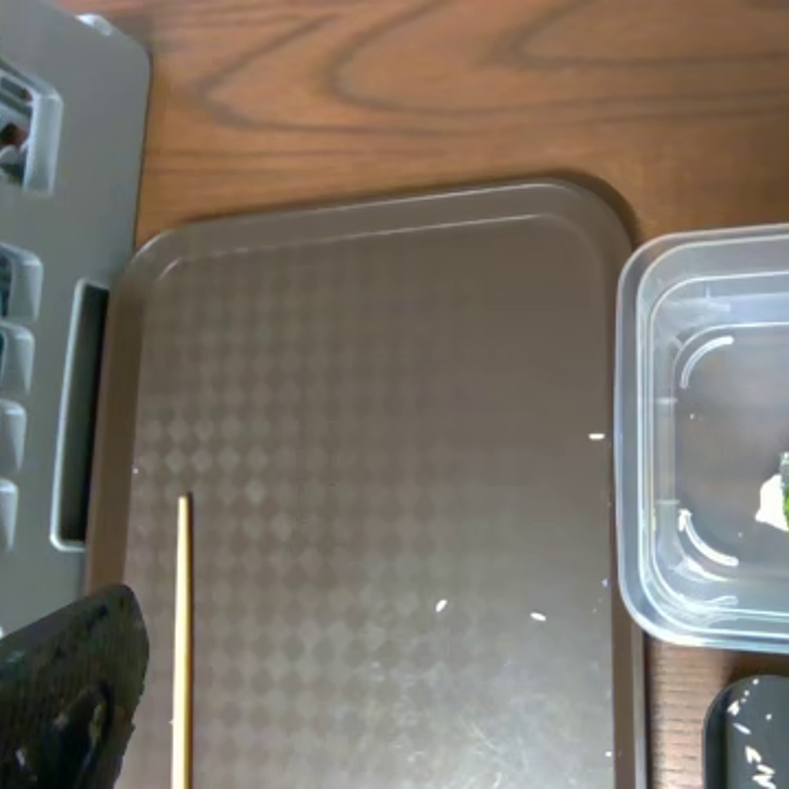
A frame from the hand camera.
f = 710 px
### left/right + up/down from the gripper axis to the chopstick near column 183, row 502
Move 17.1 cm to the left and 14.9 cm down.

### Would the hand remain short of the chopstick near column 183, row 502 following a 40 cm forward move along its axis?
No.

